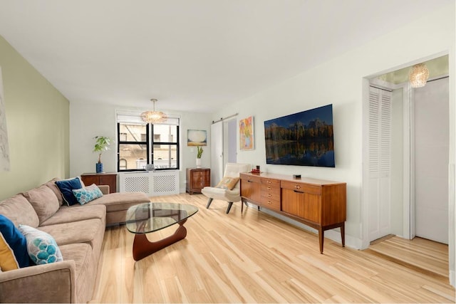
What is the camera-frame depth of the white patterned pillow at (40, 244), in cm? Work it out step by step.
Edge pixels: (25, 224), (42, 264)
Actual span across the view ~ 27.5 cm
Span in pixels = sqrt((42 - 25)**2 + (264 - 224)**2) = 43 px
Focal length ~ 220 px
Depth = focal length * actual span / span in pixels = 220 * 27.5 / 43 = 140.7 cm
